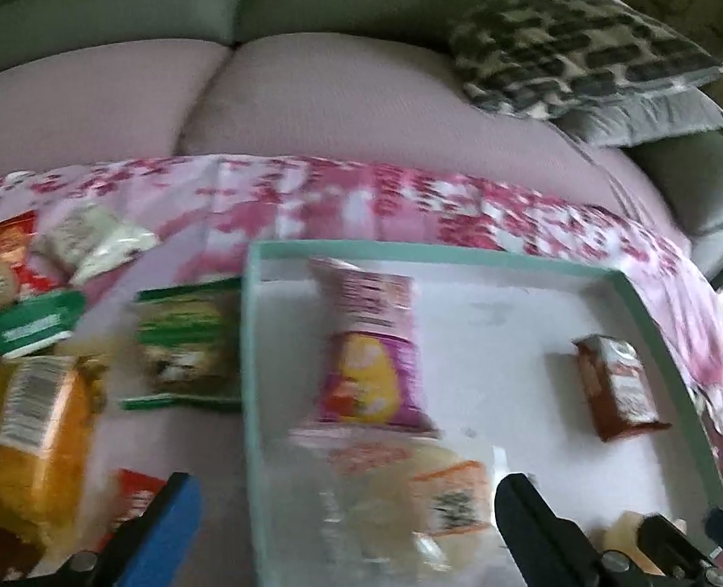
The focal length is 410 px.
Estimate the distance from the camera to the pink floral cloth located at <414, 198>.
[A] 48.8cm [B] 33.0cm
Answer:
B
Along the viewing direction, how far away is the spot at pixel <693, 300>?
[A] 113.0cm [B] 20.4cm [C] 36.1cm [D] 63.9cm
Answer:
C
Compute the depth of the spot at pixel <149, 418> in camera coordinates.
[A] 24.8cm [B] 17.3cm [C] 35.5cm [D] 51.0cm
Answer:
B
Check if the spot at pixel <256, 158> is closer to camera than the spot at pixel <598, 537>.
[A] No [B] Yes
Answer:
A
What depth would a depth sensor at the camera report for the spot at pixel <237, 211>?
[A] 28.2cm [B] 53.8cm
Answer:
A
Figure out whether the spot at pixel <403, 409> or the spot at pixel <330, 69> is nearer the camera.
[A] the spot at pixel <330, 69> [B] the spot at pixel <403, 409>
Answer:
B
